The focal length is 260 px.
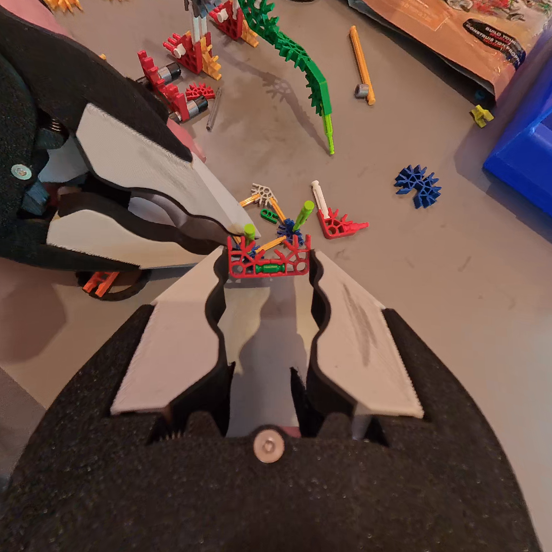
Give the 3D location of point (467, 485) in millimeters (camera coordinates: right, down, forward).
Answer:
(36, 40, 50)

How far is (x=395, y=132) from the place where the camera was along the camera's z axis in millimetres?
238

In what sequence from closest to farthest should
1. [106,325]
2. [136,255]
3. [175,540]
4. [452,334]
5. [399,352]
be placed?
[175,540] → [399,352] → [136,255] → [106,325] → [452,334]

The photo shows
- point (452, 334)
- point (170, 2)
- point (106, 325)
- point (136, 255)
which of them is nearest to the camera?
point (136, 255)

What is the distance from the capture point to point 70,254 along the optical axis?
4.91 inches

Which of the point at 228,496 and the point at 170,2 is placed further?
the point at 170,2

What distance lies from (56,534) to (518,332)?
0.277 m

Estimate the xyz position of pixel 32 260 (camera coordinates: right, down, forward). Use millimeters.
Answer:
(-115, -7, 120)

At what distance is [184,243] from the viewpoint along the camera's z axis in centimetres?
14.8

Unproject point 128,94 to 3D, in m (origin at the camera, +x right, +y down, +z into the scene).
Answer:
(-0.055, -0.067, 0.096)

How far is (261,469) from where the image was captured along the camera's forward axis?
48mm

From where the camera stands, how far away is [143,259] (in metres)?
0.140

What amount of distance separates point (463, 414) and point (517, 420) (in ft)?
0.635

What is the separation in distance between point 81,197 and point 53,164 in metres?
0.017

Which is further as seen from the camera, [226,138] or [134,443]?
[226,138]

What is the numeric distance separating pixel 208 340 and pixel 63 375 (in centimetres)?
13.6

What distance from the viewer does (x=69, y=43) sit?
8.3 cm

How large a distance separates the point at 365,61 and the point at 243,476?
32.0 centimetres

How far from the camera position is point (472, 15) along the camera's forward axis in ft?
0.906

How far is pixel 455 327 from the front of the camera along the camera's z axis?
0.200 m

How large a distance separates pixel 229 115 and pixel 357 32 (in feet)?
0.512

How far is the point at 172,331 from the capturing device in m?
0.081

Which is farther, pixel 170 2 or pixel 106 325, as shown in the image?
pixel 170 2
